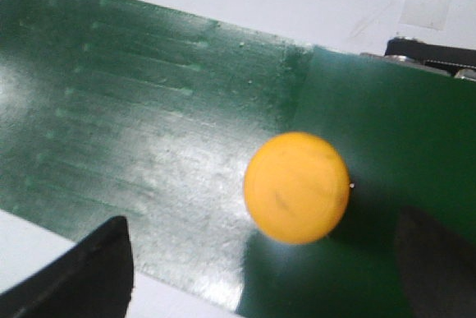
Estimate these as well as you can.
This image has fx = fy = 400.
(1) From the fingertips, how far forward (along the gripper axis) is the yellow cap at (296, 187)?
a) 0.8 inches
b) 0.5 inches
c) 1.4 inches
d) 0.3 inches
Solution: c
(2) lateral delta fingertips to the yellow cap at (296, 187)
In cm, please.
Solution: right 1.0 centimeters
